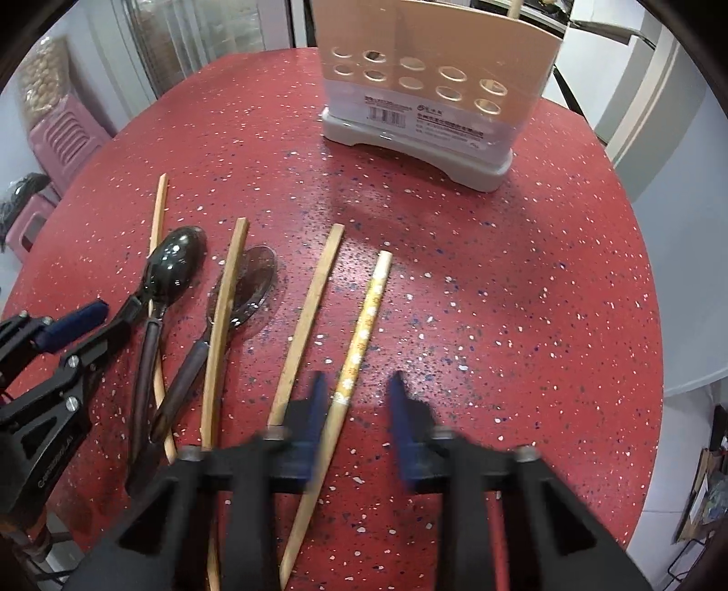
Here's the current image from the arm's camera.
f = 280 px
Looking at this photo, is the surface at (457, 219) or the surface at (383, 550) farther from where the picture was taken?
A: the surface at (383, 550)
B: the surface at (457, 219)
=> B: the surface at (457, 219)
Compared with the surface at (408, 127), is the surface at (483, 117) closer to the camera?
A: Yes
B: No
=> A: Yes
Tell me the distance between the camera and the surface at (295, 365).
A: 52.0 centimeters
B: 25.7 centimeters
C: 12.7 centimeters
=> C: 12.7 centimeters
